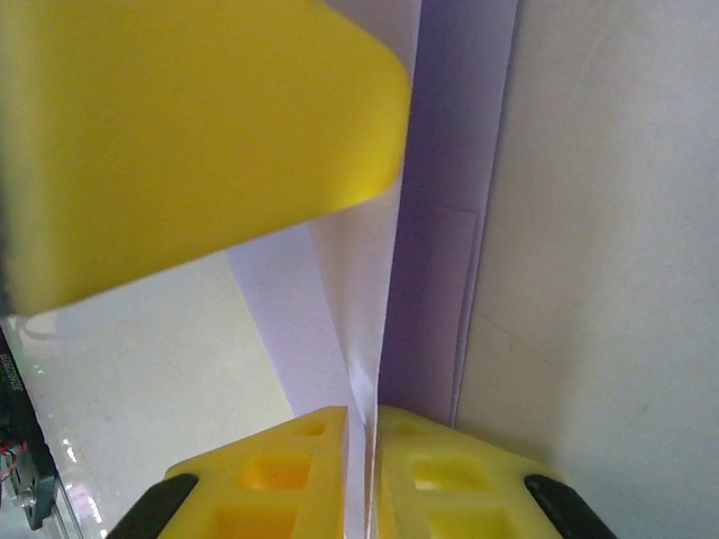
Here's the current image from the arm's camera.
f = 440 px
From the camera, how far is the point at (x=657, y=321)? ~61 millimetres.
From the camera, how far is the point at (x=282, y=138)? ~41 millimetres.
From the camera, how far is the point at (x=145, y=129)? ~34 millimetres.
